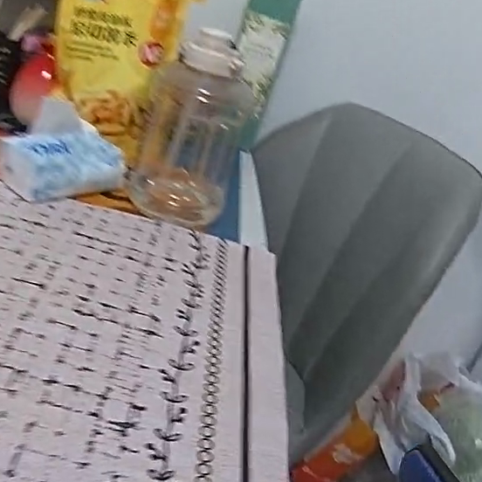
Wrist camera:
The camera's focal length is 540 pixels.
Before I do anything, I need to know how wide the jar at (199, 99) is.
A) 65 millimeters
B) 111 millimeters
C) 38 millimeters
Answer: B
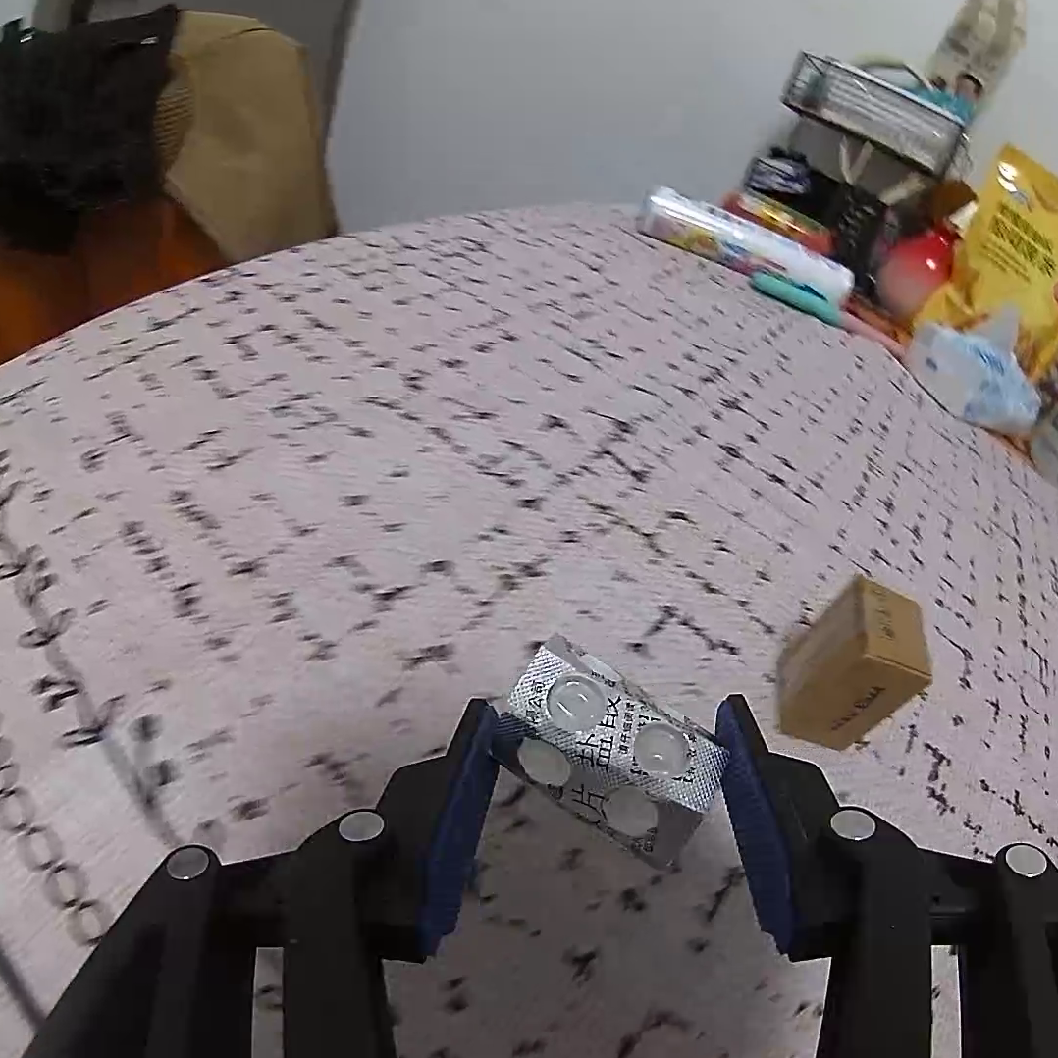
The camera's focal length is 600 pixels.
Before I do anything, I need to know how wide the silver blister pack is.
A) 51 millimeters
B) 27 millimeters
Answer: B
